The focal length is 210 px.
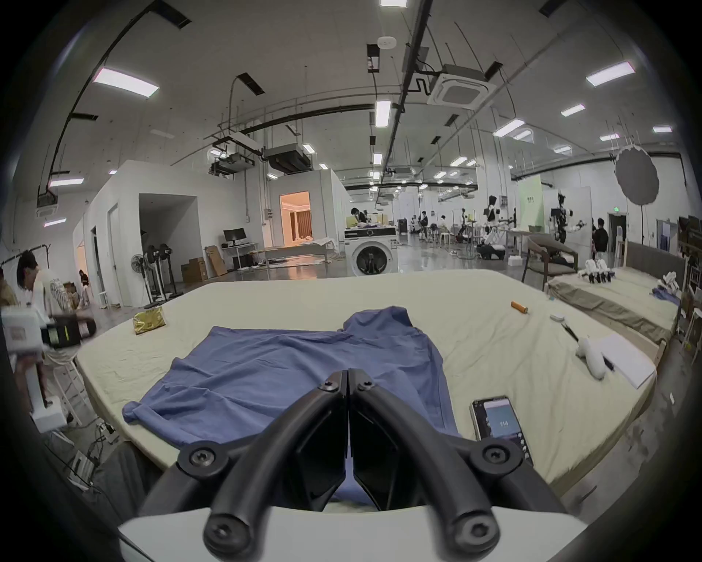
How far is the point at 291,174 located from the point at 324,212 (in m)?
1.909

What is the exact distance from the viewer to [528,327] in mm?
448

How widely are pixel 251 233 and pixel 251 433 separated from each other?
7430mm

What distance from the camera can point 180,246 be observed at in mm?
4763

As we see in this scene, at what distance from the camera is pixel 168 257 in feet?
11.517

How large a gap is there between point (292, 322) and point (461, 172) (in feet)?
31.155

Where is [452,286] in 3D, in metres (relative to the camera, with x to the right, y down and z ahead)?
(0.471, 0.022, 0.896)

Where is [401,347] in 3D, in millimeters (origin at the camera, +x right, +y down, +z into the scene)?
(114, 150, 450)

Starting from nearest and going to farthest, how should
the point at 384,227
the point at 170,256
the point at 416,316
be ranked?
the point at 416,316
the point at 384,227
the point at 170,256

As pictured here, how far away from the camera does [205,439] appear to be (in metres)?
0.219

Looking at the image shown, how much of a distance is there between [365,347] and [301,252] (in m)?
1.987

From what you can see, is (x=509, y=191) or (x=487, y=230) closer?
(x=487, y=230)

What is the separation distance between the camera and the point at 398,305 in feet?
2.435

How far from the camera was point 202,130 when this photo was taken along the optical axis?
488.5 centimetres

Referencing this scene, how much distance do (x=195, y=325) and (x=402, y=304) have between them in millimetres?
814

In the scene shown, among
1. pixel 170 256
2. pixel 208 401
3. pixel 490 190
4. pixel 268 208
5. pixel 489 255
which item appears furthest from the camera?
pixel 268 208

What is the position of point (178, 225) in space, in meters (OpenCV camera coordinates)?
(-5.126, -1.647, 4.615)

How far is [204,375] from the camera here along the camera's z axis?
1.238ft

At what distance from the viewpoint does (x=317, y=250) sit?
7.517 ft

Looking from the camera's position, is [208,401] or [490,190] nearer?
[208,401]

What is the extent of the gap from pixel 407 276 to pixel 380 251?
128.2 cm

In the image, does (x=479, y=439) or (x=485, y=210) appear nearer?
(x=479, y=439)

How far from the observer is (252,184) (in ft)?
20.441
